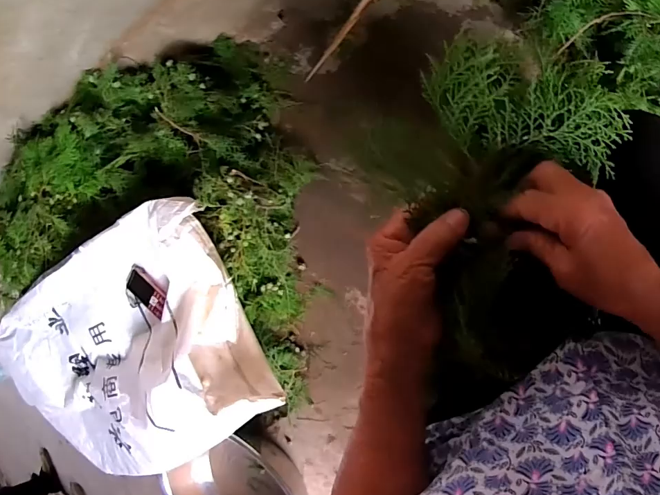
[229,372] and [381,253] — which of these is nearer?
[381,253]

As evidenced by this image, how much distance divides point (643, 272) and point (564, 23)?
1.969ft

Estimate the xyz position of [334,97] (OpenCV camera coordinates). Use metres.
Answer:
(-0.003, -0.315, 0.865)

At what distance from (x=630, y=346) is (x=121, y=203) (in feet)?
3.103

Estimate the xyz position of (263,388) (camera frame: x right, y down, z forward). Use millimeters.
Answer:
(-145, 275, 817)

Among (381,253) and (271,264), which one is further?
(271,264)

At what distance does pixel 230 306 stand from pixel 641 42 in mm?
875

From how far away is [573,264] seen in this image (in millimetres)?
230

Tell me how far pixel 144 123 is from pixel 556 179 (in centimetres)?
83.3

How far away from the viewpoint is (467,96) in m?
0.259

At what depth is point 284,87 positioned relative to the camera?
36.01 inches

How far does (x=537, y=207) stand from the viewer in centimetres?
24.6

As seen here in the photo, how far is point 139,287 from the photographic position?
2.798 feet

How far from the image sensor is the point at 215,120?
848 mm

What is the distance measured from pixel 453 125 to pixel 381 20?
677 millimetres

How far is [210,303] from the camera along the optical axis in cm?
81.0

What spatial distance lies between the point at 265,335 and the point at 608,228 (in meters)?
0.812

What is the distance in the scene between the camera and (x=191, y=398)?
0.732 m

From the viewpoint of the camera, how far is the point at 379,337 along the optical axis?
288 millimetres

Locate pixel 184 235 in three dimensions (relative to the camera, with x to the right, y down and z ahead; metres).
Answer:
(-0.276, -0.024, 0.769)
